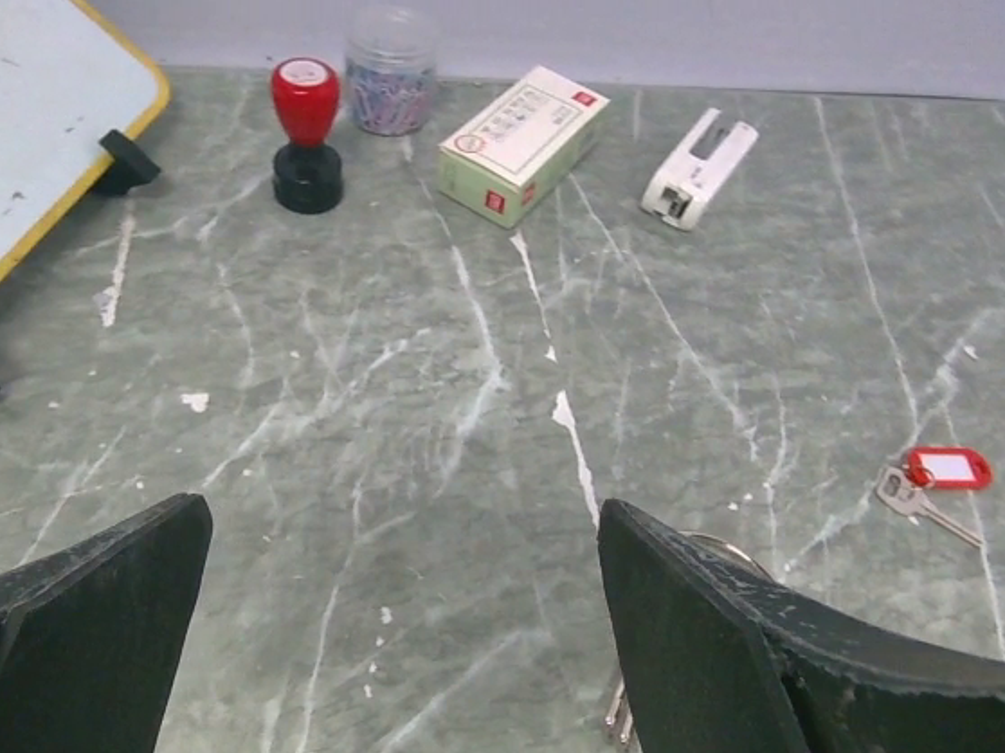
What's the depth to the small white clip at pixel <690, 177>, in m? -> Maybe 0.423 m.
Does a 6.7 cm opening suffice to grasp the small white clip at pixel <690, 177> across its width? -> yep
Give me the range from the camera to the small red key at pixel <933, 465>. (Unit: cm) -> Its depth is about 35.5 cm.
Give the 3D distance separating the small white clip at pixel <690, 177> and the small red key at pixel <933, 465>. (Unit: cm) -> My estimate is 20.9 cm.
